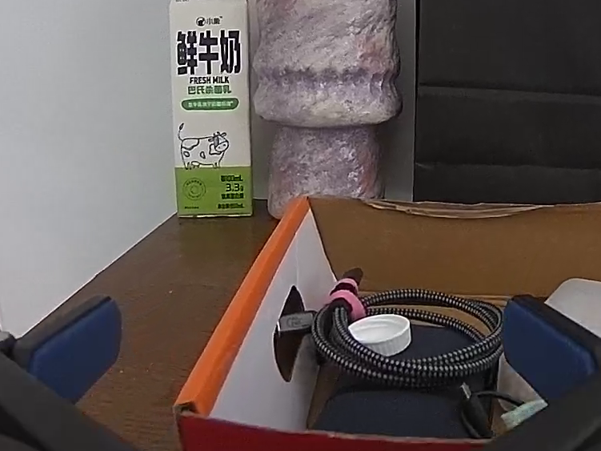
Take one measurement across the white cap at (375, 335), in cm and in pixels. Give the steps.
Actual size ≈ 2.7 cm
Edges: (351, 335), (410, 335)
Size in the image = 410 - 351 = 59 px
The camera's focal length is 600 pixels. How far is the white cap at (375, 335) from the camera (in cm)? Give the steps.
Depth = focal length · actual size / size in the image = 600 · 2.7 / 59 = 27.5 cm
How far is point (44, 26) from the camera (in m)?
0.663
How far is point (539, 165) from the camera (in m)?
0.481
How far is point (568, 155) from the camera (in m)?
0.475
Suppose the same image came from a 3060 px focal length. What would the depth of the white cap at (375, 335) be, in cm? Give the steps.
Depth = focal length · actual size / size in the image = 3060 · 2.7 / 59 = 140.0 cm
